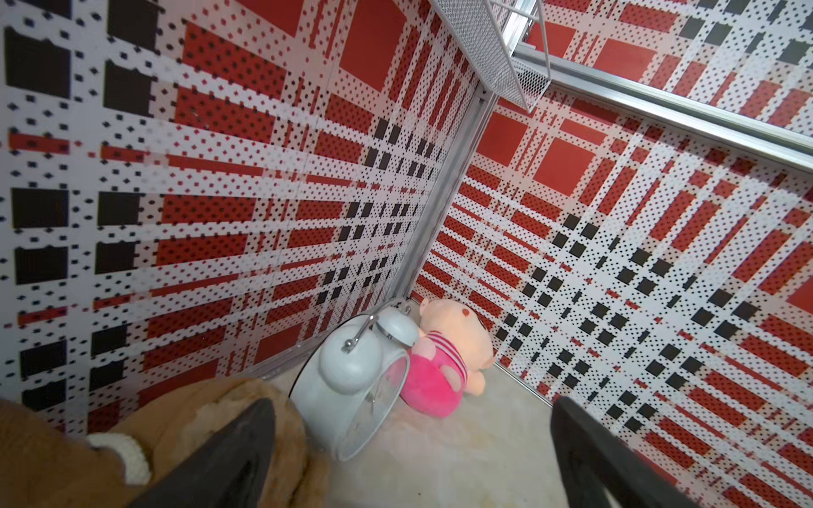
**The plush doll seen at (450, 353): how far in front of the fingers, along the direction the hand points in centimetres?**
20.5 cm

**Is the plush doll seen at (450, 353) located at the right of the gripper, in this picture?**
yes

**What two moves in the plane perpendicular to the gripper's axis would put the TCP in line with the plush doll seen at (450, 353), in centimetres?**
5.1 cm to the right, then 18.3 cm down

